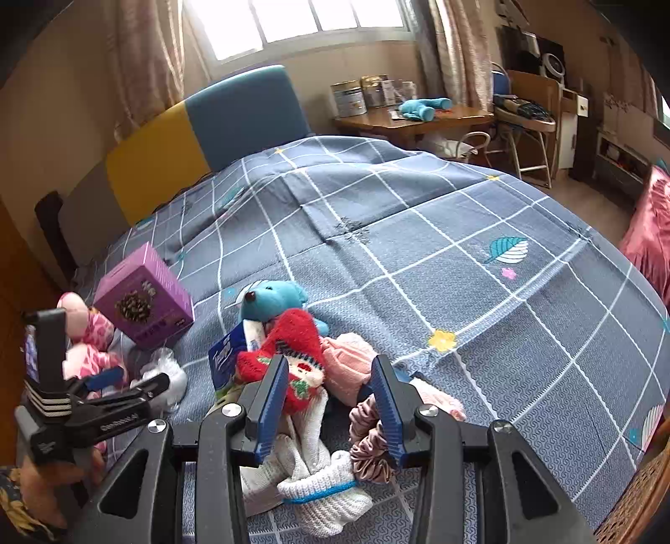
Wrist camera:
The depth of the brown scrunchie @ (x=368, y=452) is 14.0 cm.
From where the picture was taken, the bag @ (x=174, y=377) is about 24.2 cm away.
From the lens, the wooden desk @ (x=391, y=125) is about 67.3 cm away.
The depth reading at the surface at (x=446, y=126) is 67.0 cm.
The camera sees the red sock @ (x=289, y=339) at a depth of 19.8 cm.
